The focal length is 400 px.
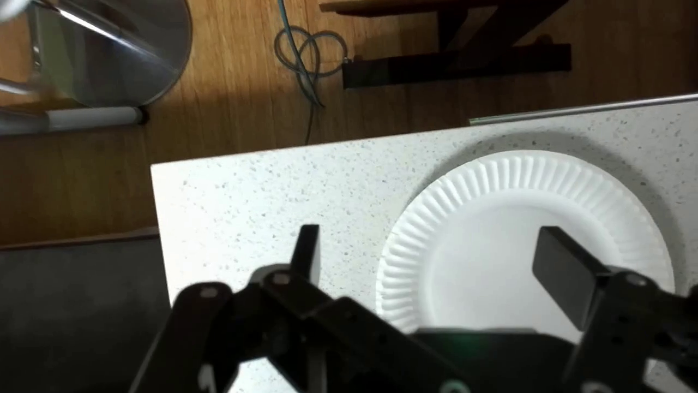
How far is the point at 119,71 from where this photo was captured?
1269mm

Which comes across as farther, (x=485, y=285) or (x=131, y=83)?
(x=131, y=83)

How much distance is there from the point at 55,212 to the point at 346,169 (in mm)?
1384

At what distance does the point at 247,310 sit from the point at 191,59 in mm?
1322

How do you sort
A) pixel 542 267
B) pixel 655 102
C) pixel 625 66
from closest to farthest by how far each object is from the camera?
pixel 542 267, pixel 655 102, pixel 625 66

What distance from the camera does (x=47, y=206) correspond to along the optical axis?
4.302ft

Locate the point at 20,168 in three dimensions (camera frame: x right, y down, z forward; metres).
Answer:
(-1.080, -0.095, 1.306)

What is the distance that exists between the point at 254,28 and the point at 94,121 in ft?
1.867

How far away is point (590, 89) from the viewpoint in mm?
1167

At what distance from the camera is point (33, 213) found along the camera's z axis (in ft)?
4.316

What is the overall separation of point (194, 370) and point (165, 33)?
1405 millimetres

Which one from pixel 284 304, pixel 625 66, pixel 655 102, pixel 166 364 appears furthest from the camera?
pixel 625 66

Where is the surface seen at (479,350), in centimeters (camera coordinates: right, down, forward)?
(2.9, 3.4, 9.0)

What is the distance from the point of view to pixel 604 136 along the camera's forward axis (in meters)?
0.311

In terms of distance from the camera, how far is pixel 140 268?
728 millimetres

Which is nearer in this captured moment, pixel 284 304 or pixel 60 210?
pixel 284 304

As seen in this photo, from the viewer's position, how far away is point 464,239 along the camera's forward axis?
1.058 feet

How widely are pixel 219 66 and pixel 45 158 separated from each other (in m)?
0.649

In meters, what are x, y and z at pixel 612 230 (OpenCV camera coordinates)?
(0.205, 0.026, 0.316)

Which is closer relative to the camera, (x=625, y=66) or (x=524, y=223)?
(x=524, y=223)

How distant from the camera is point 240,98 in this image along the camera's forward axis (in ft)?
4.114

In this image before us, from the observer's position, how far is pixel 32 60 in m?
1.313

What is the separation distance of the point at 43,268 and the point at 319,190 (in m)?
0.693
